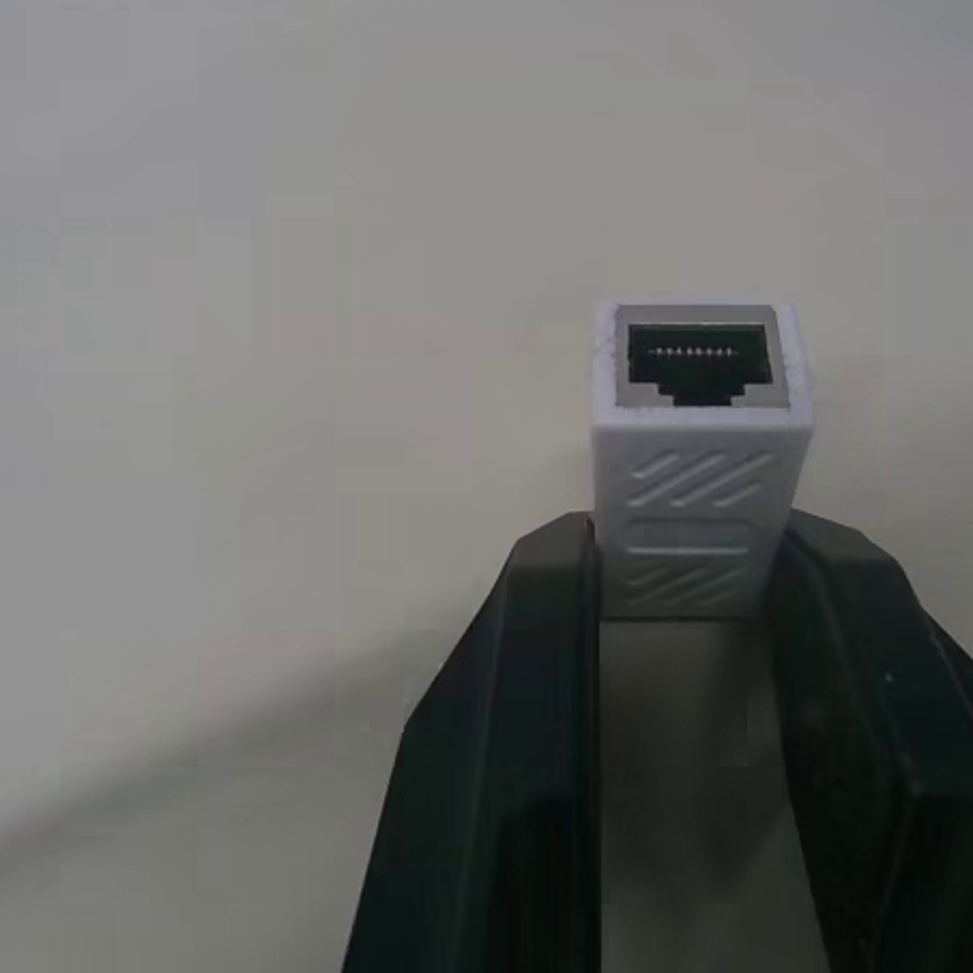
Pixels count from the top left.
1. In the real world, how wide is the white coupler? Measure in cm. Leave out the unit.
1.9
